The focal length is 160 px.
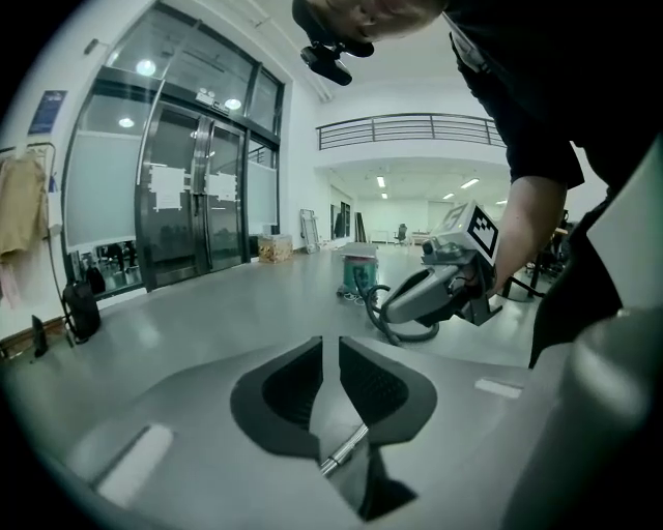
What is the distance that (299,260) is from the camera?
290.7 centimetres

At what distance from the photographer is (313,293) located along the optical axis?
1.450 metres

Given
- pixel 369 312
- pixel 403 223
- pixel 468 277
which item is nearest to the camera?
pixel 468 277

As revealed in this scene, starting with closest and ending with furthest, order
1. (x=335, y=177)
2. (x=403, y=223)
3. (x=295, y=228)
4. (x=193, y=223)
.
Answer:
(x=193, y=223) < (x=295, y=228) < (x=335, y=177) < (x=403, y=223)

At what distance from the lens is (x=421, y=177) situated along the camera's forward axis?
4.144m

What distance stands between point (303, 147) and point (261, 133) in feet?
3.749

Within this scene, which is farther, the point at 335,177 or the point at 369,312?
the point at 335,177

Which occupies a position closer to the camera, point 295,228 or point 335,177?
point 295,228

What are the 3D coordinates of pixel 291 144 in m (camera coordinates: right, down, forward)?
(-0.836, -2.537, 2.838)

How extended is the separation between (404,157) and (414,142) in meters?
0.458

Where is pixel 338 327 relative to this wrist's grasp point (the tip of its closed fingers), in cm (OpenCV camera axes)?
(4.1, 36.4, 83.3)

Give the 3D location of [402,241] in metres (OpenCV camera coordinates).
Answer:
(3.373, -0.957, 6.907)

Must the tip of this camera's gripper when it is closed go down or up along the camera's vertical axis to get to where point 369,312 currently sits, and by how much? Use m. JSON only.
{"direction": "down", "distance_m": 0.271}

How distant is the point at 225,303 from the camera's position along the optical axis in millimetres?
1157

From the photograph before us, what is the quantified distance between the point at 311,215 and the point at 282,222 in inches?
32.62

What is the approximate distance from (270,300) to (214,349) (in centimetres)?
64.1

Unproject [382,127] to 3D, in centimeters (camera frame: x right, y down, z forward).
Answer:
(126.5, -326.2, 298.3)

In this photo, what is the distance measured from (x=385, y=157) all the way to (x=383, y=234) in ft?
15.033

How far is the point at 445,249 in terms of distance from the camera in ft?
0.594

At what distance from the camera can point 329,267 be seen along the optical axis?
241.0cm

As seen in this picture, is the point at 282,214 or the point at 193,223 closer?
the point at 193,223

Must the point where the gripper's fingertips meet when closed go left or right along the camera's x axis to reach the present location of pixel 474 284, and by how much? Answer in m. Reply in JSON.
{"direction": "right", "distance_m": 0.162}

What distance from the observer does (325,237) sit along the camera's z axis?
15.946ft

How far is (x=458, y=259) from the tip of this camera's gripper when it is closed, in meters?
0.164

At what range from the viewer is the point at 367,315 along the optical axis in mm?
1071

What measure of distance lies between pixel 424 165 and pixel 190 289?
5.043 metres

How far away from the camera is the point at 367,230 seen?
757.3cm
